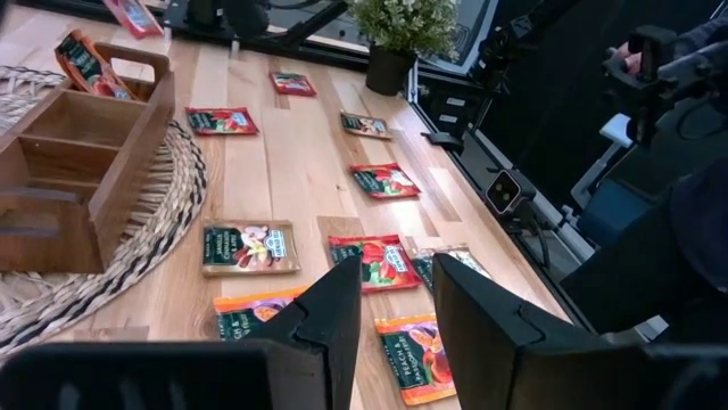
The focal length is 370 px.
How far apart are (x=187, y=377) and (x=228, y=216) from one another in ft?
1.04

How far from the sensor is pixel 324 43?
740 millimetres

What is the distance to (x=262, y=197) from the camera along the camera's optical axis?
36.8cm

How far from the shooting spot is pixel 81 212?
0.22 meters

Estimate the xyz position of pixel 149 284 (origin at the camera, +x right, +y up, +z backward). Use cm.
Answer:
(-15.5, -5.4, -26.1)

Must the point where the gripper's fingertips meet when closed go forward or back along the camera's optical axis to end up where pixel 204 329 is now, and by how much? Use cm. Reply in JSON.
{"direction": "forward", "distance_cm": 13.8}

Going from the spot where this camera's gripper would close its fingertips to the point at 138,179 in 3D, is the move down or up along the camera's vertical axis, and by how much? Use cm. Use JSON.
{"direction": "up", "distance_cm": 4.3}

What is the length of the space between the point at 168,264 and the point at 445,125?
717 mm

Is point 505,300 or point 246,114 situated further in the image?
point 246,114

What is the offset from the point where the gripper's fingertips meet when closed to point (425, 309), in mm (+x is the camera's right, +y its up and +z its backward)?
(41, -67, -208)

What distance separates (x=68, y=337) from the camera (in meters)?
0.22

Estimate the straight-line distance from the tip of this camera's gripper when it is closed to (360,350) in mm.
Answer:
182

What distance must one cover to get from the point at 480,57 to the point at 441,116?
0.514 ft

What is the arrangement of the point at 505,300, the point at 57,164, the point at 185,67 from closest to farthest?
the point at 505,300, the point at 57,164, the point at 185,67

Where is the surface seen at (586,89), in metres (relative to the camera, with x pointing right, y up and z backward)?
(1.164, 0.629, -1.933)

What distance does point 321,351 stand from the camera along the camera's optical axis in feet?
0.19

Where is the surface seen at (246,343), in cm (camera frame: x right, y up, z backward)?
(-1.2, -1.3, -3.6)

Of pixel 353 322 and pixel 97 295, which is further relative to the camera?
pixel 97 295

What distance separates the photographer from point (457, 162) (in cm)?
55.4

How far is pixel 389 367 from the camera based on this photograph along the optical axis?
26.6 cm

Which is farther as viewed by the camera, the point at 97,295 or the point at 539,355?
the point at 97,295

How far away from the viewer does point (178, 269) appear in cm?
27.7

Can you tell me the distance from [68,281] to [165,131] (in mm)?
195

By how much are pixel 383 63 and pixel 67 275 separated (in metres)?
0.54

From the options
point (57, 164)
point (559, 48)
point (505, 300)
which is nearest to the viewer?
point (505, 300)

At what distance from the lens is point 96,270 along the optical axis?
0.25 m
